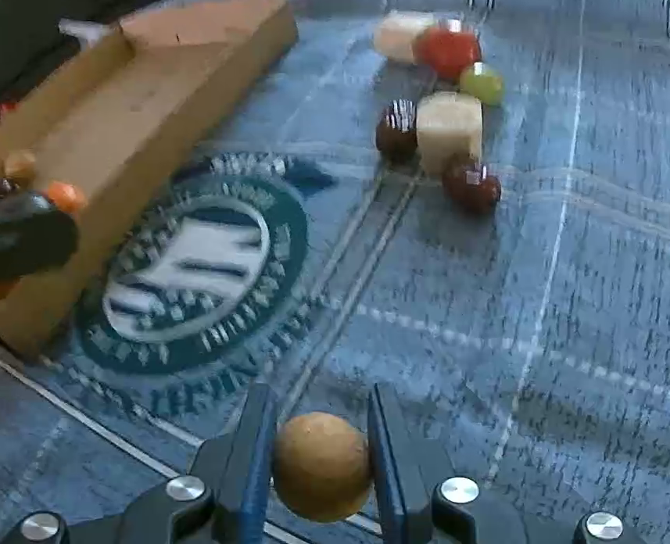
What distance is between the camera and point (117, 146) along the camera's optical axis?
29.0cm

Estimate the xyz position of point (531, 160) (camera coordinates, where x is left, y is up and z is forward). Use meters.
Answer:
(-0.087, 0.050, 0.198)

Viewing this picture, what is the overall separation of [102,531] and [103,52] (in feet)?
1.442

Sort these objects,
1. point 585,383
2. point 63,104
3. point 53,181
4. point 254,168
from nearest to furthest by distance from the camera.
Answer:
point 585,383 → point 254,168 → point 53,181 → point 63,104

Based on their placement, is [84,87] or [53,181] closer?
[53,181]

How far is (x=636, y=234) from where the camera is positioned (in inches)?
6.39

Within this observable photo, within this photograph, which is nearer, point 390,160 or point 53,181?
point 390,160

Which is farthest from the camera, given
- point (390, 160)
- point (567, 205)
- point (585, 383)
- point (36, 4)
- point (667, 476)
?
point (36, 4)

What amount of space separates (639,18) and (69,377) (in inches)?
16.01

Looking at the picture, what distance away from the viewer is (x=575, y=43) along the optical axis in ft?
0.828

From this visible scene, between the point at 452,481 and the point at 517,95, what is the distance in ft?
0.699

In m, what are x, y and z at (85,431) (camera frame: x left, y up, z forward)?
(0.097, -0.062, 0.163)

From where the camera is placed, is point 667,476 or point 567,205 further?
point 567,205

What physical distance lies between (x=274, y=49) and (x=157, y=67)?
0.121 metres

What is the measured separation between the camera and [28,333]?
189 millimetres

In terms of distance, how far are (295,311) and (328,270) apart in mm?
21

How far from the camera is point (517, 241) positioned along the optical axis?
17.4 centimetres

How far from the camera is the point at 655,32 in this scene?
9.68 inches

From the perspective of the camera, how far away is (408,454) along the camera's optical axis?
0.088m

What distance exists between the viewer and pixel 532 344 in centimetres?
14.7

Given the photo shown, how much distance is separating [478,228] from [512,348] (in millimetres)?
54

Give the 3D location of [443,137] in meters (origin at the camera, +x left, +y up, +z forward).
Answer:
(-0.046, 0.056, 0.193)

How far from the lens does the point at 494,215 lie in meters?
0.185
